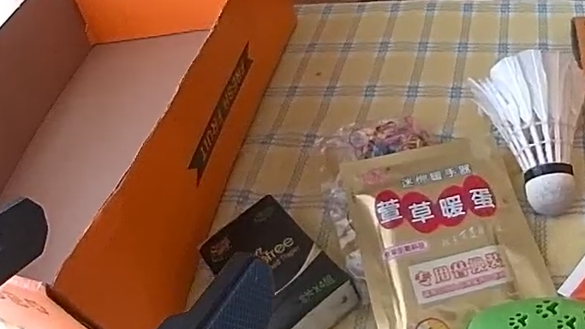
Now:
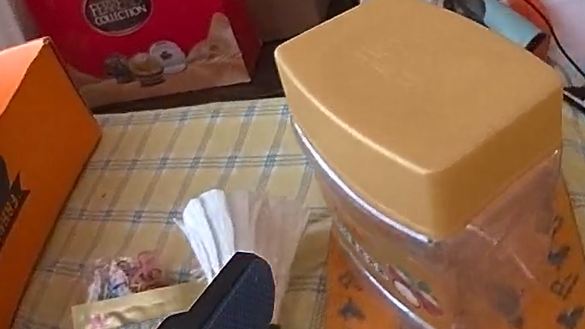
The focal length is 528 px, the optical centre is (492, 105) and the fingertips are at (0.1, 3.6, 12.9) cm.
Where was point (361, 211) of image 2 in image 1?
out of view
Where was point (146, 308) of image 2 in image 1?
[430, 160]
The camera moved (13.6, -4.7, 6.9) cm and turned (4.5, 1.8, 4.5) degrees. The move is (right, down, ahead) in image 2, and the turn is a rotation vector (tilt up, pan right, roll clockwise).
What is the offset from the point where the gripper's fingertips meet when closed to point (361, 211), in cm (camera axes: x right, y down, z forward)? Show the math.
In image 1: out of view, so can't triangulate
Estimated depth ≈ 16.1 cm
Right of the camera = (x - centre x) * depth / focal length = (361 - 492) * 16.1 / 528 = -4.0 cm
Down from the camera = (y - centre y) * depth / focal length = (211 - 105) * 16.1 / 528 = 3.2 cm
From the fingertips = (right, down, depth) - fingertips = (-4.0, 3.2, 16.1) - (0.1, 3.6, 12.9) = (-4.1, -0.4, 3.2) cm
Would the fingertips close on that exact spot? no
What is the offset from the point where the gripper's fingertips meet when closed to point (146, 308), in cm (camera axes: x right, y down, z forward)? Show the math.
In image 1: (430, 160)
Lens distortion: too large to triangulate
Estimated depth ≈ 21.0 cm
Right of the camera ≈ -17.5 cm
Down from the camera ≈ 10.2 cm
From the fingertips = (right, down, depth) - fingertips = (-17.5, 10.2, 21.0) - (0.1, 3.6, 12.9) = (-17.6, 6.6, 8.1) cm
Would the fingertips close on that exact spot? no
